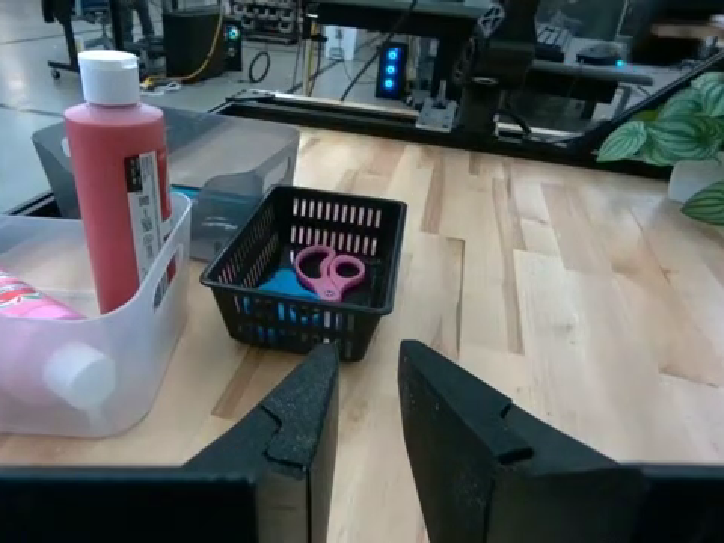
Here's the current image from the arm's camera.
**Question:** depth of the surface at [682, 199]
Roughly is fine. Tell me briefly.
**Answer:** About 60 centimeters from the camera.

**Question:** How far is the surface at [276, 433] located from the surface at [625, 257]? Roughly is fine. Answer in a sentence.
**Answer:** It comes to 49 centimeters.

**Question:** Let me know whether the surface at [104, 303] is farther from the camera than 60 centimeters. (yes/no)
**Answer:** No.

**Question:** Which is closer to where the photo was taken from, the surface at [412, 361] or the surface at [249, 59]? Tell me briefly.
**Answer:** Looks like the surface at [412, 361].

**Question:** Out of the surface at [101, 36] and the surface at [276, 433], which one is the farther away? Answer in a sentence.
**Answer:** The surface at [101, 36] is the more distant one.

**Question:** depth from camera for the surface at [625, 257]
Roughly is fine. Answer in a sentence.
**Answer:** It's about 48 centimeters away.

